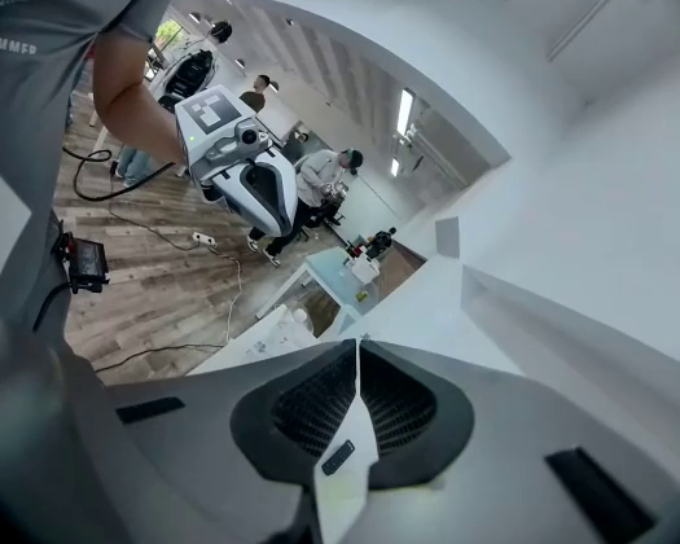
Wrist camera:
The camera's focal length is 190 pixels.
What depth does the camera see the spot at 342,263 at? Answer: 2.10 m
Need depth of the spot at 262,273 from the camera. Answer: 2.17 m
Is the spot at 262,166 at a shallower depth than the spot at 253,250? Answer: yep
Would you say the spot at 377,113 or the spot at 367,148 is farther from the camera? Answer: the spot at 367,148
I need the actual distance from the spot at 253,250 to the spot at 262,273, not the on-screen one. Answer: 0.37 m
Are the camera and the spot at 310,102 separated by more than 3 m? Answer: yep
